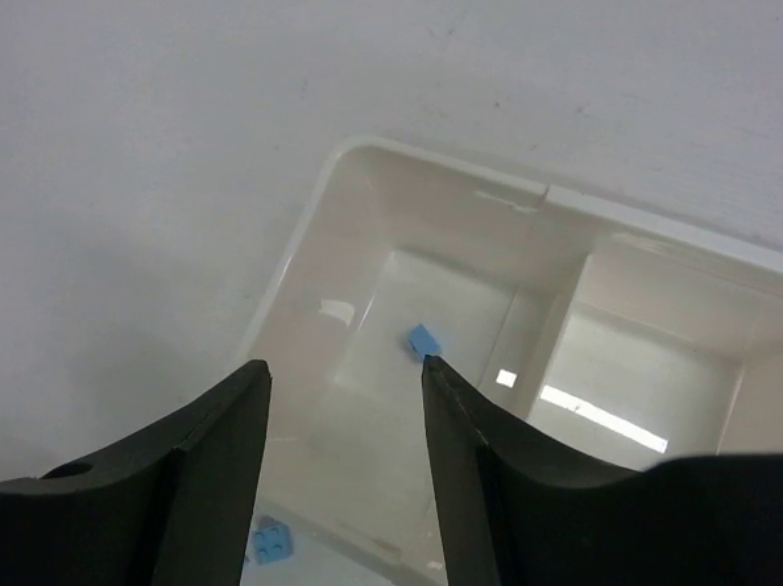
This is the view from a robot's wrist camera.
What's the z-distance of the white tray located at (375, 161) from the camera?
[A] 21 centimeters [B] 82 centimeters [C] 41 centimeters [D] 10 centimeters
A
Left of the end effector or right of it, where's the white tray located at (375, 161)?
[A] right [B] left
A
